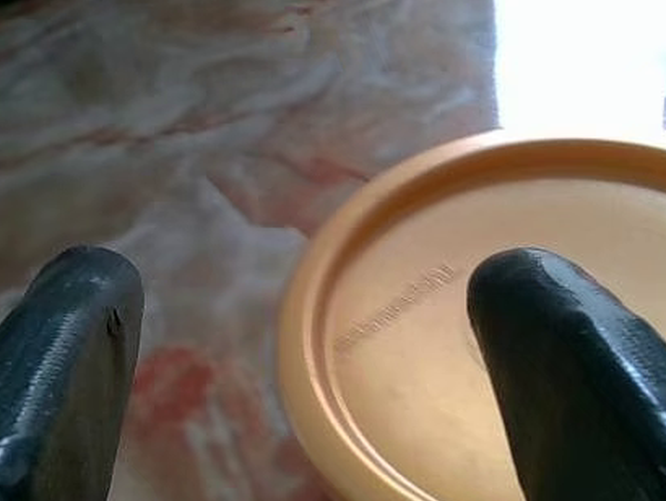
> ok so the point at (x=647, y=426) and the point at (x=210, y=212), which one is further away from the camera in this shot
Comparing how far the point at (x=647, y=426) and the point at (x=210, y=212) are from the camera, the farther is the point at (x=210, y=212).
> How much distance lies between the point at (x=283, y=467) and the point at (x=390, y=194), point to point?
Between the point at (x=283, y=467) and the point at (x=390, y=194), the distance is 96 mm.
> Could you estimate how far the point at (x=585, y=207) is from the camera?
The distance between the camera and the point at (x=585, y=207) comes out to 140 mm.
